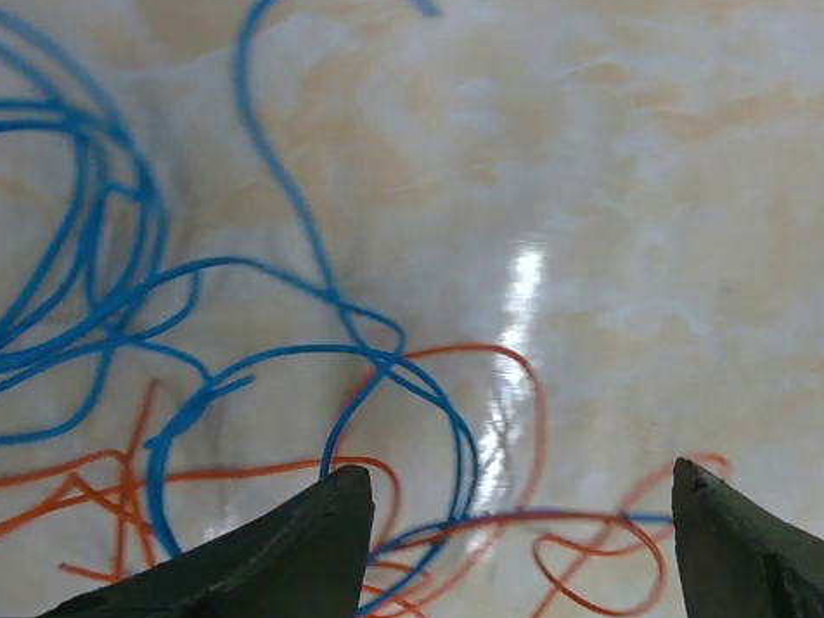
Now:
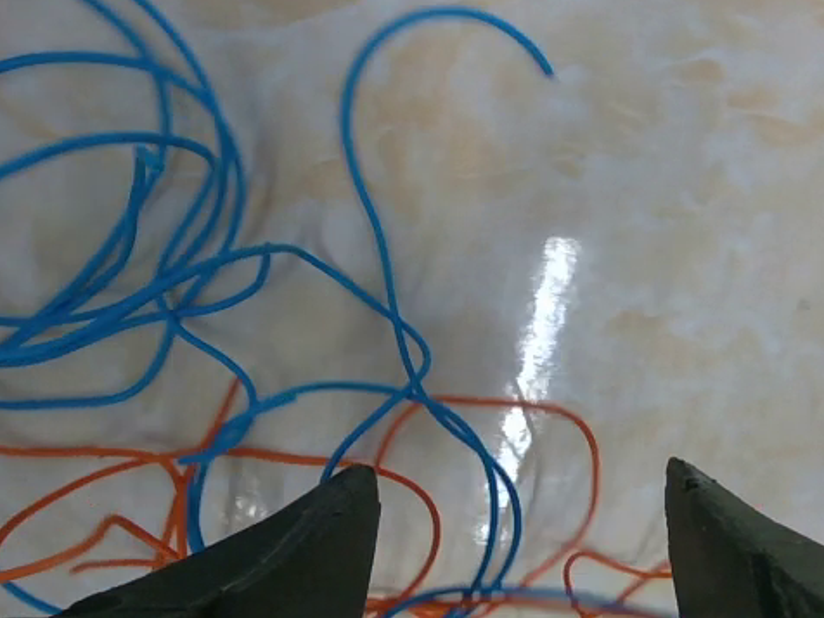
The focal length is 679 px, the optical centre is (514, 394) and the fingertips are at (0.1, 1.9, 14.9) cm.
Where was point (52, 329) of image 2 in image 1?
out of view
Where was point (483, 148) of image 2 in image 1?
[398, 162]
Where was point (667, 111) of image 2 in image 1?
[573, 115]
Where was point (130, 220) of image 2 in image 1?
[52, 257]
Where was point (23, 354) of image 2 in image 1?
out of view
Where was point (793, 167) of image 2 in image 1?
[702, 159]
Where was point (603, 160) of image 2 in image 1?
[515, 165]
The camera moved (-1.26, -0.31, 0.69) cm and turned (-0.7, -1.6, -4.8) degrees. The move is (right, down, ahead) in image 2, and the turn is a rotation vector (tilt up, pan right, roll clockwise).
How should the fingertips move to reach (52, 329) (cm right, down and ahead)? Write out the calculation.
Same point in image 1: out of view, so can't triangulate
Estimated depth ≈ 15.0 cm
Right of the camera = (x - centre x) * depth / focal length = (52 - 514) * 15.0 / 679 = -10.2 cm
Down from the camera = (y - centre y) * depth / focal length = (329 - 394) * 15.0 / 679 = -1.4 cm
From the fingertips = (right, down, depth) - fingertips = (-10.2, -1.4, 15.0) - (0.1, 1.9, 14.9) = (-10.3, -3.3, 0.1) cm
Is that point where the fingertips would close? no
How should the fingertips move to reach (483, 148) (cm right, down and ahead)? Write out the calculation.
Same point in image 1: (398, 162)
Lens distortion: small
Without the rotation = (398, 162) rotated by (0.7, 1.6, 4.8) degrees = (437, 146)
Parallax in x = 437 - 483 = -46 px
Pixels from centre = 437 - 514 = -77 px
Depth = (focal length * move right - pixels from centre * move ahead) / parallax = (679 * (-1.26) - (-77) * 0.69) / (-46) = (-855.54 - (-53.13)) / (-46) = -802.41 / (-46) = 17.4 cm
Right of the camera = (x - centre x) * depth / focal length = (483 - 514) * 17.4 / 679 = -0.8 cm
Down from the camera = (y - centre y) * depth / focal length = (148 - 394) * 17.4 / 679 = -6.3 cm
From the fingertips = (right, down, depth) - fingertips = (-0.8, -6.3, 17.4) - (0.1, 1.9, 14.9) = (-0.9, -8.2, 2.5) cm
Is that point where the fingertips would close? no
